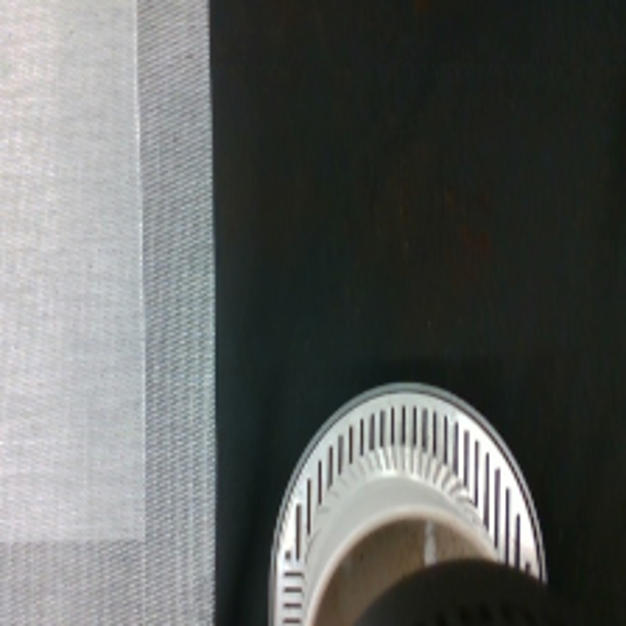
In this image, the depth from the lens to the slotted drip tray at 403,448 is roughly 0.372 m.
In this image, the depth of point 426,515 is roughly 0.305 m.
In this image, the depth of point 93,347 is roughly 0.404 m.
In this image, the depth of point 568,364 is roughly 0.396 m.
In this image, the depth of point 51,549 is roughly 0.406 m.
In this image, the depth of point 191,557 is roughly 0.403 m.
